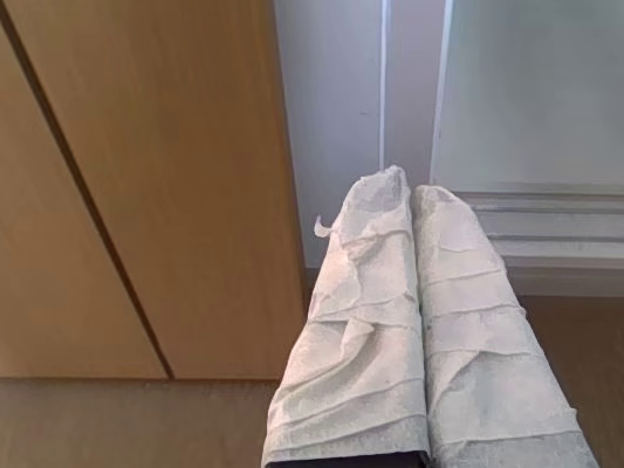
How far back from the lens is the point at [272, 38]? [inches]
Around 19.0 inches.
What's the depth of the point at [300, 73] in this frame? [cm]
About 63.8 centimetres.
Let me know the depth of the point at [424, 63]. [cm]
Somewhere near 63.2 centimetres.
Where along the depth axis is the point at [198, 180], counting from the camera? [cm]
It's roughly 59.0 centimetres from the lens.
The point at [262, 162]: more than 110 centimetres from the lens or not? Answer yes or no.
no
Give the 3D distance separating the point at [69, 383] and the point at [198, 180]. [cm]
Around 41.6 centimetres.
